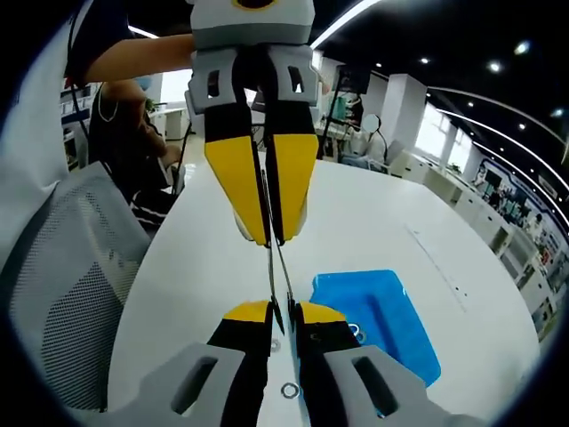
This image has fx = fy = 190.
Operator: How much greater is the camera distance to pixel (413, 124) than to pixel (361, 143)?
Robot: 3.1 feet behind.
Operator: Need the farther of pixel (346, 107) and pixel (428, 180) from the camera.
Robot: pixel (428, 180)
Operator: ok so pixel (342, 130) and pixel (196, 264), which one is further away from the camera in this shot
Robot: That would be pixel (342, 130).
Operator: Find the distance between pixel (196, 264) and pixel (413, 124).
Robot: They're about 15.3 feet apart.
